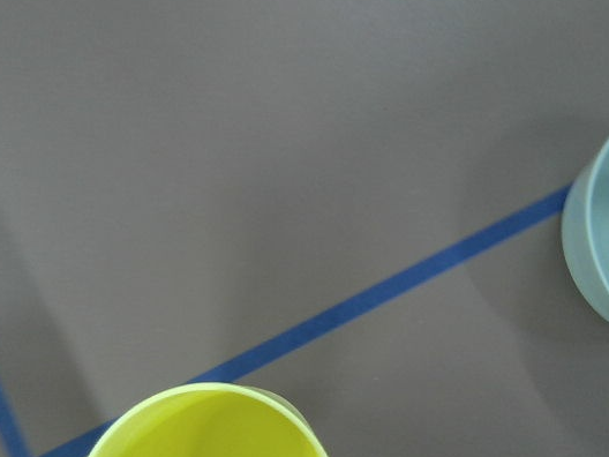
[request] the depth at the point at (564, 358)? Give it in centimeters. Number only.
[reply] 26.3
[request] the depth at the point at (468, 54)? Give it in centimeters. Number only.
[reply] 28.4
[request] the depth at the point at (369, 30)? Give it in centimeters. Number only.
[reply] 28.4
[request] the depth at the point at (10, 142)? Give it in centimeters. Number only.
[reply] 26.9
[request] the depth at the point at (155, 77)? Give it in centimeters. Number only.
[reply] 27.7
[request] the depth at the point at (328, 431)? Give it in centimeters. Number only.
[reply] 25.4
